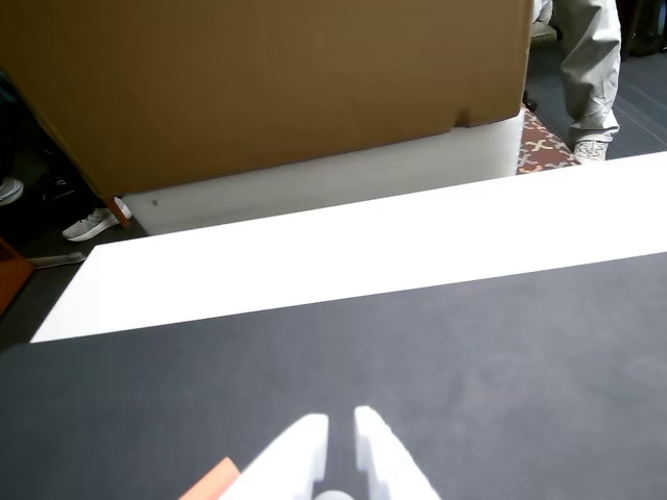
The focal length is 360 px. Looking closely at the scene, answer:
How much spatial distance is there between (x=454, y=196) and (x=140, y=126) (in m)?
0.267

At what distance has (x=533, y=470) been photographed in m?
0.114

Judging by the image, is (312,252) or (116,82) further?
(116,82)

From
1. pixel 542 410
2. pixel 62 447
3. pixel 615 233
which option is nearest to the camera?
pixel 542 410

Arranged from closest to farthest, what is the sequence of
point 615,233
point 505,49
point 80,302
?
point 615,233 < point 80,302 < point 505,49

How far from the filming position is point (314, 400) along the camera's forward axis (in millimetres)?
145

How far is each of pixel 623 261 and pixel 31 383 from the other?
0.288 metres

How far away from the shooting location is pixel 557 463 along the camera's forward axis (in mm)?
114

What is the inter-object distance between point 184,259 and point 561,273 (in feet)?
0.678

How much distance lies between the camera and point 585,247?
0.173 metres

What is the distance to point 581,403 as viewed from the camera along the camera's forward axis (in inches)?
4.91

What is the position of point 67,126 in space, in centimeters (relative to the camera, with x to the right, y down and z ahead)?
(-22.7, -11.1, 31.0)

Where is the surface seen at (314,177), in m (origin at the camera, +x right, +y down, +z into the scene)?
(-0.017, -0.076, 0.353)

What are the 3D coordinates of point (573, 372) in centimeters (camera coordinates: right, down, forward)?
(8.9, 4.3, 13.3)

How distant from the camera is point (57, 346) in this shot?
0.195 metres

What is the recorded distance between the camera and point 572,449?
11.5 cm

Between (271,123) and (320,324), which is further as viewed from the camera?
(271,123)

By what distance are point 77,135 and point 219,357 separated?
27.2cm

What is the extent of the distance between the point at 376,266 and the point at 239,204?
226mm

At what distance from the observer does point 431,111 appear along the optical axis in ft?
1.015

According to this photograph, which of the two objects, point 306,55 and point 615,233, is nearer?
point 615,233

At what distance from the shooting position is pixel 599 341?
0.139m

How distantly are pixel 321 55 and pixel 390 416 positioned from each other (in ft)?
0.844
